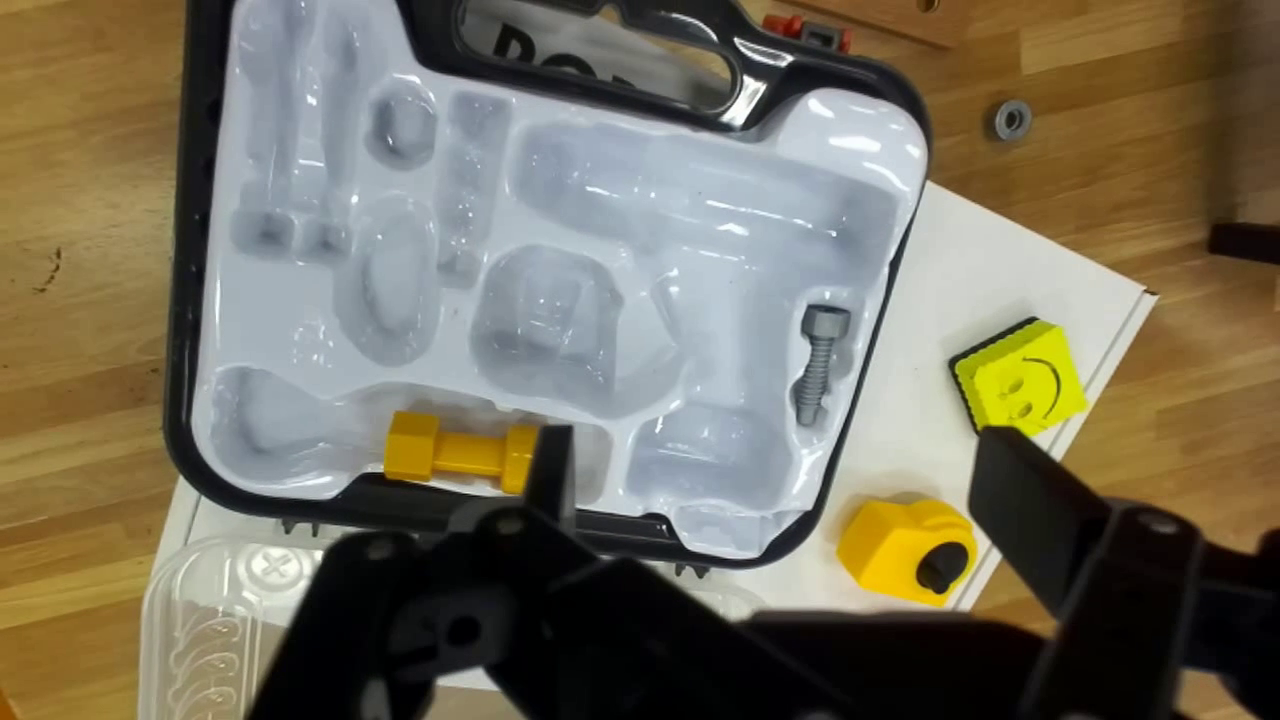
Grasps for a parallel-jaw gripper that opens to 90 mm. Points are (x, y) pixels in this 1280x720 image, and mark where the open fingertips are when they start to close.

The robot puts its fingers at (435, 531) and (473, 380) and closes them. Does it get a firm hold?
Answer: No

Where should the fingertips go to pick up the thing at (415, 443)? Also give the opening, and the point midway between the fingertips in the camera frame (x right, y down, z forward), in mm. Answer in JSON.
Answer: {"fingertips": [[352, 436], [549, 478]], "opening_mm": 82, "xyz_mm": [-78, 39, 306]}

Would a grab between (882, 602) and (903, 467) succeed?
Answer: Yes

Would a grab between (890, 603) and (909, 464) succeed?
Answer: Yes

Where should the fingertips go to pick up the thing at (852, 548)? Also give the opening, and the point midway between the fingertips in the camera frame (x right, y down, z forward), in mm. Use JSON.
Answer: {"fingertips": [[879, 600], [917, 468]], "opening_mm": 82, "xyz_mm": [140, 94, 399]}

